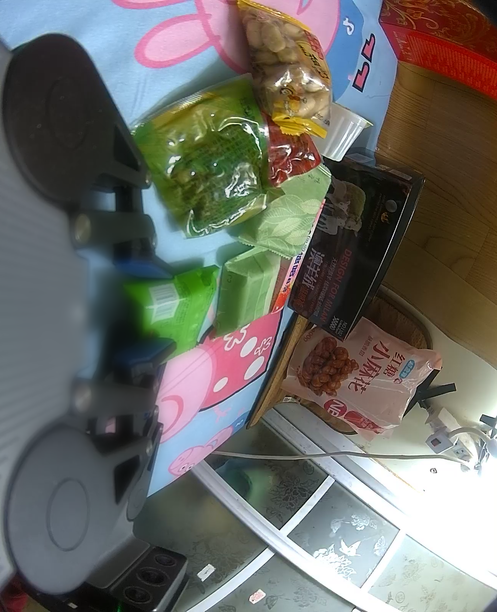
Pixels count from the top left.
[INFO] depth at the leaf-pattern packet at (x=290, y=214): 0.191 m
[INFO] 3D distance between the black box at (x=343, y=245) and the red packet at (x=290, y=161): 0.125 m
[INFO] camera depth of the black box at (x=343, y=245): 0.258 m
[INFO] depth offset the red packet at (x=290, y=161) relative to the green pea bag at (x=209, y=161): 0.032 m
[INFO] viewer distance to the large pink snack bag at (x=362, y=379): 0.423 m
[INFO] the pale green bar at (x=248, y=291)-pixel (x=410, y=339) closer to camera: The pale green bar at (x=248, y=291)
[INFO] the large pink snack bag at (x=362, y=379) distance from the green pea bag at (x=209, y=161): 0.412 m
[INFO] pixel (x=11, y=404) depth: 0.038 m
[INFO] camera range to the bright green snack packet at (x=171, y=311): 0.148 m
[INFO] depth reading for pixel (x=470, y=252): 0.288 m
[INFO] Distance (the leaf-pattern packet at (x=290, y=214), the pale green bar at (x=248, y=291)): 0.066 m
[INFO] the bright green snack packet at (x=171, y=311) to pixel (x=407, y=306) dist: 0.417 m
